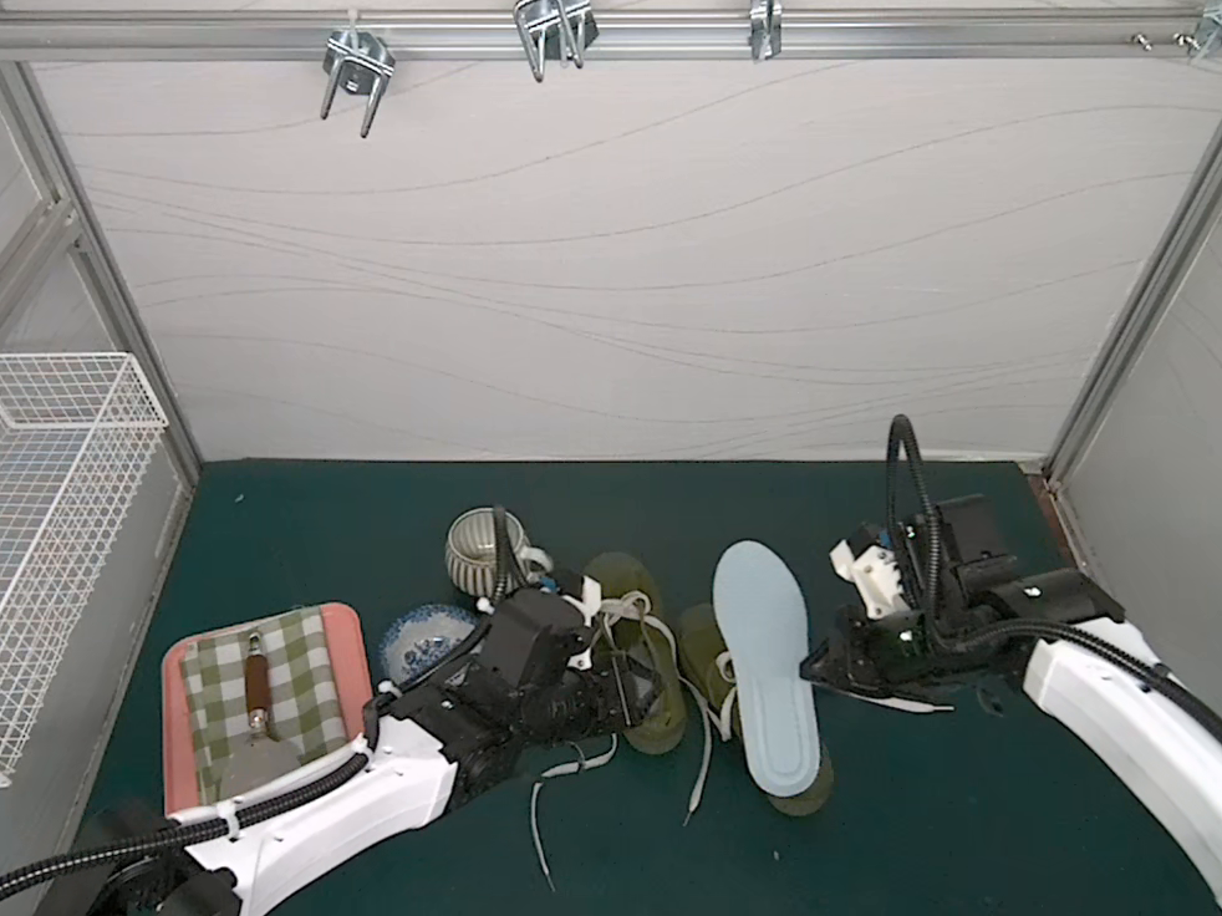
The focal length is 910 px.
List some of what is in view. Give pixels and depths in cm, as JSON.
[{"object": "wooden handled utensil", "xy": [256, 663], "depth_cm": 102.0}]
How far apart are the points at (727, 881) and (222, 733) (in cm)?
55.2
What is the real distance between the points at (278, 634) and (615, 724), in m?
0.490
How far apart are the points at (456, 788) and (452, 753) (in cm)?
2.5
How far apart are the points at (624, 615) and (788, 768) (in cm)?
27.0
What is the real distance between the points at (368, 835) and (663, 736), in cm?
43.8
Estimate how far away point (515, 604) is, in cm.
66.6
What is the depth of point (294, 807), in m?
0.499
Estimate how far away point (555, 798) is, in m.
0.947
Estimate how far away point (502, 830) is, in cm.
91.0
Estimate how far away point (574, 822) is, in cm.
91.7
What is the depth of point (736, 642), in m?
0.852
